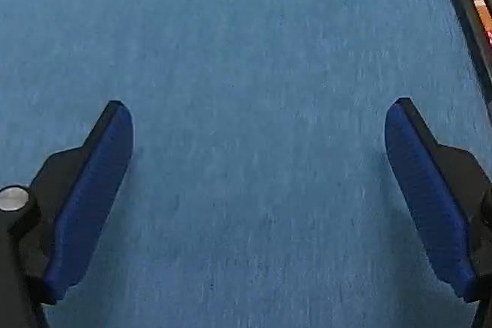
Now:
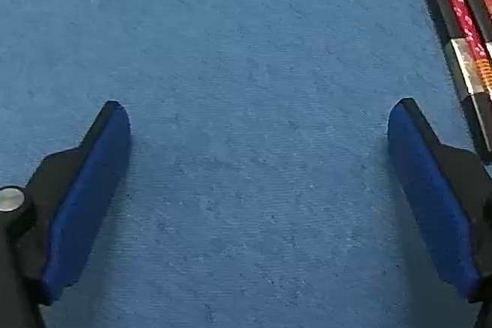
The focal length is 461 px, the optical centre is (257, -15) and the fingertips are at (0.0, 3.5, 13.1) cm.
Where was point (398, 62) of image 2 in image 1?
[435, 113]
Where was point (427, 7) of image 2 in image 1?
[470, 61]
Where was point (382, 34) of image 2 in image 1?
[418, 85]
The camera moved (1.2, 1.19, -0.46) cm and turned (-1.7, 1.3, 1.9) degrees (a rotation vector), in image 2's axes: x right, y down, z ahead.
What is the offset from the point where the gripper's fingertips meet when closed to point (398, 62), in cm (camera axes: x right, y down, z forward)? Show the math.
Match in image 1: (435, 113)
Lens distortion: too large to triangulate
Depth by eye ≈ 14.0 cm
Right of the camera ≈ 4.5 cm
Down from the camera ≈ 2.5 cm
From the fingertips = (right, down, depth) - fingertips = (4.5, 2.5, 14.0) - (0.0, 3.5, 13.1) = (4.5, -1.0, 0.9) cm
Between the fingers? maybe
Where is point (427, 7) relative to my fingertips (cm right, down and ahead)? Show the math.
Match in image 1: (470, 61)
Lens distortion: too large to triangulate
Depth by eye ≈ 15.5 cm
Right of the camera ≈ 6.0 cm
Down from the camera ≈ 0.8 cm
From the fingertips = (right, down, depth) - fingertips = (6.0, 0.8, 15.5) - (0.0, 3.5, 13.1) = (6.0, -2.7, 2.4) cm
Between the fingers? no
